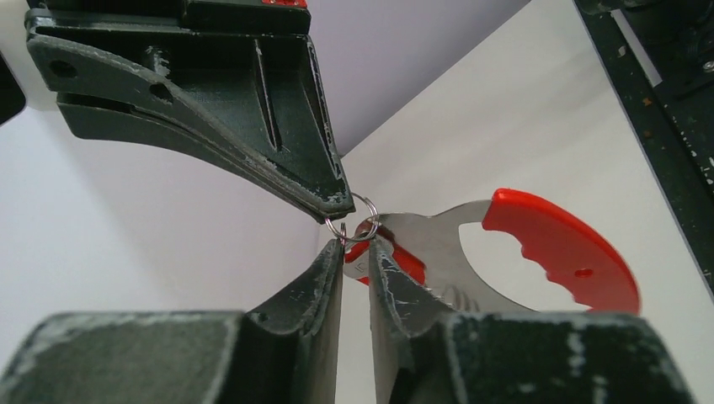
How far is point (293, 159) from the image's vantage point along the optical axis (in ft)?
0.466

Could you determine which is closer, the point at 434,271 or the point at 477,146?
the point at 434,271

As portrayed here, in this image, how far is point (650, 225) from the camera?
1.175 feet

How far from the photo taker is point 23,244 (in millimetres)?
586

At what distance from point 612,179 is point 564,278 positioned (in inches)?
12.40

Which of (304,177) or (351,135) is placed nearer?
(304,177)

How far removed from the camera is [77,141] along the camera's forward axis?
2.275 feet

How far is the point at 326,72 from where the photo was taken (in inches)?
33.88

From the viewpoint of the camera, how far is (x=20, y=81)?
0.141 metres

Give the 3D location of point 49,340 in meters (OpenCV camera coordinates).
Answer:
(-0.028, 0.013, 0.033)

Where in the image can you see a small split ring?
(352, 220)

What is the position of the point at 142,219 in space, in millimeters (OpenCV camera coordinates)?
(-430, 32, 715)

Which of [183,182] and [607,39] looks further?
[183,182]

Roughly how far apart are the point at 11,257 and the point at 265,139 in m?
0.681

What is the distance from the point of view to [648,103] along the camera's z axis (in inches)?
16.19

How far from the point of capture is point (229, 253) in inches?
31.47

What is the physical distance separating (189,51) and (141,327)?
13.8cm

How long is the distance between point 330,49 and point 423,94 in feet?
0.758
